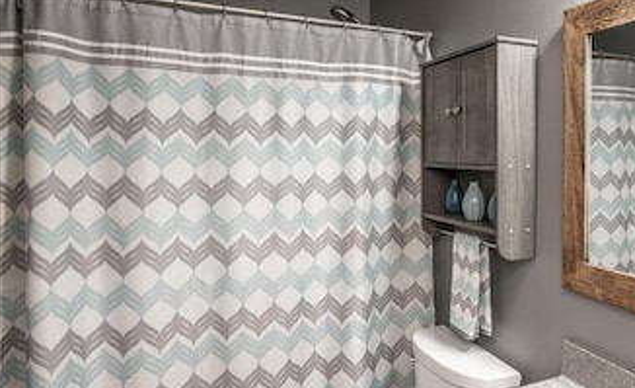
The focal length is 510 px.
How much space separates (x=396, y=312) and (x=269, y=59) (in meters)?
1.13

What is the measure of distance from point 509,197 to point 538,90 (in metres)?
0.34

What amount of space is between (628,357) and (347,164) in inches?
47.4

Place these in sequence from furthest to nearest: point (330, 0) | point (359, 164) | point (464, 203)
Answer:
point (330, 0), point (359, 164), point (464, 203)

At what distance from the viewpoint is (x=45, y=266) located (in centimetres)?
172

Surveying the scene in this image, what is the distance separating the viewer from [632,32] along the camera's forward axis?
110 cm

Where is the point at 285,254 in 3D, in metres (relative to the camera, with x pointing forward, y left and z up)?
(1.96, 0.10, -0.23)

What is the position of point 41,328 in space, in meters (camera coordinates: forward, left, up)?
(1.72, 0.81, -0.41)

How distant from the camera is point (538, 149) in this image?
1.44 m

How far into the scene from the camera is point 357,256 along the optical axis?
79.2 inches

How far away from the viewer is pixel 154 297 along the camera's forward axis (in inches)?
72.2

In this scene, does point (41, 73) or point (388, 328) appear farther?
point (388, 328)

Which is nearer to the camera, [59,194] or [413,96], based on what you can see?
[59,194]

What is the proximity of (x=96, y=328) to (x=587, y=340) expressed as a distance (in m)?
1.51

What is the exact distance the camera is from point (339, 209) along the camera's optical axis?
6.58ft

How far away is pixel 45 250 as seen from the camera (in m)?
1.72

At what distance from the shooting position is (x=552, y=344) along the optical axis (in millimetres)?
1401

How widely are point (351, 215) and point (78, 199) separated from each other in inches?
36.0

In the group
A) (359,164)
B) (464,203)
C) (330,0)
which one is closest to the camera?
(464,203)

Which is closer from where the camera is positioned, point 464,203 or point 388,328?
point 464,203

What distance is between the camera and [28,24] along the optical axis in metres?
1.71

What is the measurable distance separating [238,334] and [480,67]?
4.13 ft

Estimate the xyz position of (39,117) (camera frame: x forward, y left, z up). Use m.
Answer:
(1.71, 0.81, 0.23)
